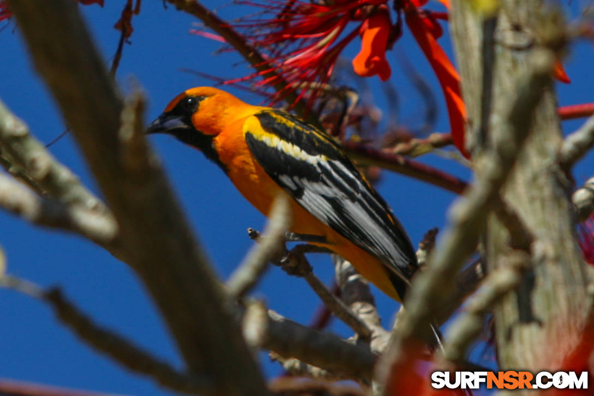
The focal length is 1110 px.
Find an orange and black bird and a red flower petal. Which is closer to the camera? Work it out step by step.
Orange and black bird: pixel (296, 175), depth ≈ 60.9 cm
Red flower petal: pixel (443, 76), depth ≈ 52.5 cm
Compare the depths: 52.5 < 60.9
Answer: red flower petal
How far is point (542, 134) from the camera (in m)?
0.385
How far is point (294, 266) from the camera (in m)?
0.561
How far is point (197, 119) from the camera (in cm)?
64.9
